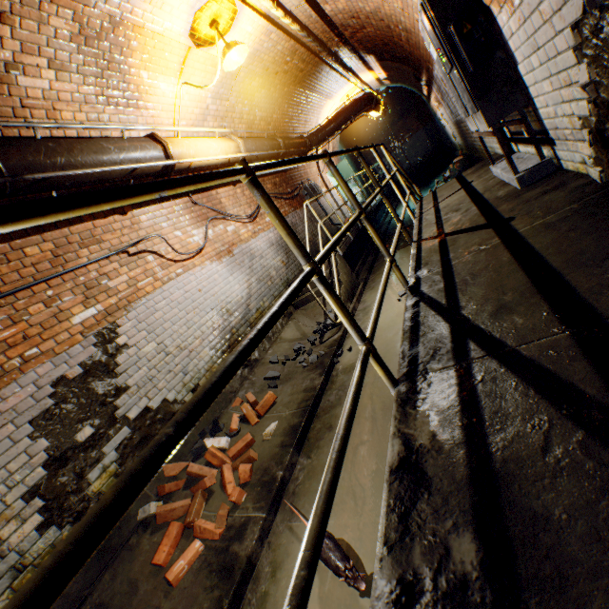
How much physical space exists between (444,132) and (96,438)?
16.4 meters

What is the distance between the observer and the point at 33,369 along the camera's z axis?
9.75ft

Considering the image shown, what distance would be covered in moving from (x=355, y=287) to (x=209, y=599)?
17.2ft

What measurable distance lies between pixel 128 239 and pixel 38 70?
6.20ft

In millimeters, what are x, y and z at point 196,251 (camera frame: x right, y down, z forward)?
(-1823, -892, 5141)

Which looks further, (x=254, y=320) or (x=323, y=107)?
(x=323, y=107)

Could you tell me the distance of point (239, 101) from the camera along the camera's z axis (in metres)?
6.23

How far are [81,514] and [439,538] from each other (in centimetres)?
339

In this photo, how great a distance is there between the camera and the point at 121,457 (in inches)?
127

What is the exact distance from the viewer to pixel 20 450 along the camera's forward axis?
8.77 feet

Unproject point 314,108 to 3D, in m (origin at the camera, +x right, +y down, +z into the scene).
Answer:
(0.33, -6.49, 10.06)

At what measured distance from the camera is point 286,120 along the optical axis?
8680mm

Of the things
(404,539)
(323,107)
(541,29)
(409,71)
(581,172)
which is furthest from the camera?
(323,107)

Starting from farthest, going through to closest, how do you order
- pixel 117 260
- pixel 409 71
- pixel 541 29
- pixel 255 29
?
1. pixel 409 71
2. pixel 255 29
3. pixel 117 260
4. pixel 541 29

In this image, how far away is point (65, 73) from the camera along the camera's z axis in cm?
324

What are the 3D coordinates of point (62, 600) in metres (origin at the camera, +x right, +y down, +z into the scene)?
(-1.95, 2.38, 2.45)

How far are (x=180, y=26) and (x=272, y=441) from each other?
17.0ft

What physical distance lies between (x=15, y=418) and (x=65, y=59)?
11.8 feet

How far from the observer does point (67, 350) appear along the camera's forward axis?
128 inches

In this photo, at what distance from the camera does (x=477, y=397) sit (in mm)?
1159

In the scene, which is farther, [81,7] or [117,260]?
[117,260]

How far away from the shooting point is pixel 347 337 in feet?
16.5

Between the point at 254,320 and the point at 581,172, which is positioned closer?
the point at 581,172
